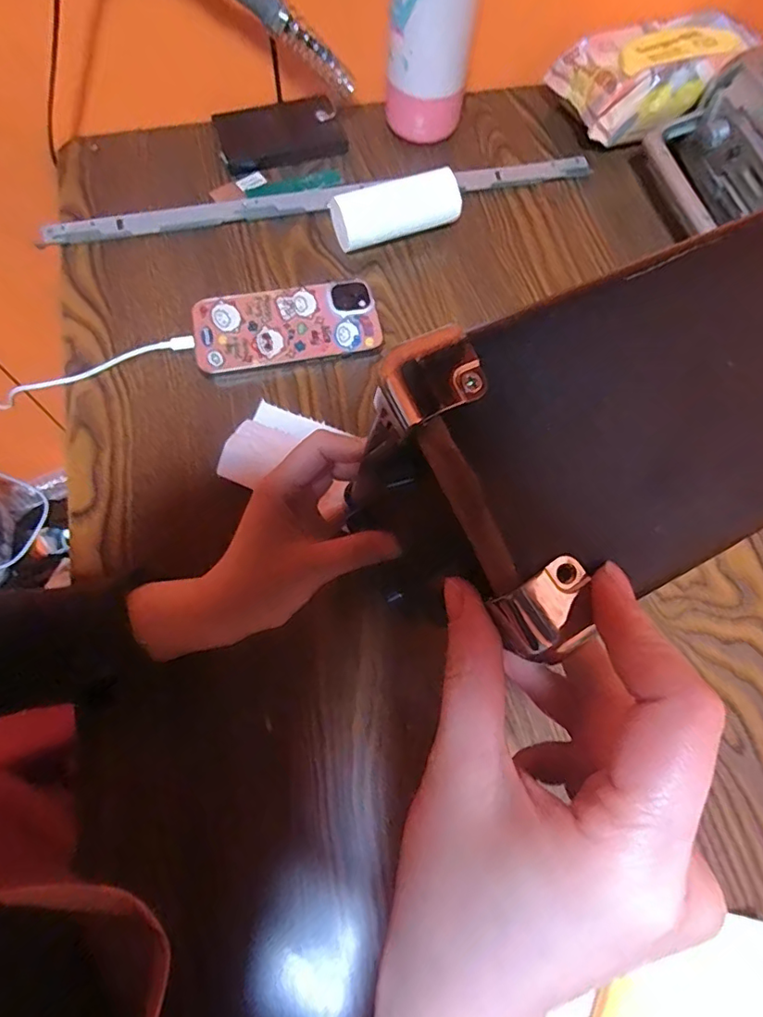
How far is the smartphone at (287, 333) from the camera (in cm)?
41.9
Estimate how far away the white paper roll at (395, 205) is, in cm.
44.5
